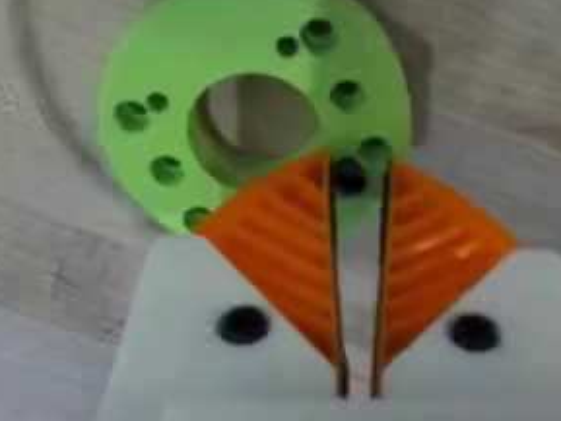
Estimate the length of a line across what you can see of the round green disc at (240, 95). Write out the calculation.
Physical span ≈ 8.5 cm
Opposite edges: (99, 99), (407, 92)
Apparent span = sqrt((407 - 99)^2 + (99 - 92)^2) = 308 px
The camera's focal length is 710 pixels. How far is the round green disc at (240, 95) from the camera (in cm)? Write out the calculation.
Distance = focal length * physical span / apparent span = 710 * 8.5 / 308 = 19.6 cm
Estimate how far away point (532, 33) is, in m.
0.208
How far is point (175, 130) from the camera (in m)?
0.200
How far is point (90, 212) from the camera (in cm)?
23.6
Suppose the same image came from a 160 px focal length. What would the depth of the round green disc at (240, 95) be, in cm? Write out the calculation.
Distance = focal length * physical span / apparent span = 160 * 8.5 / 308 = 4.4 cm
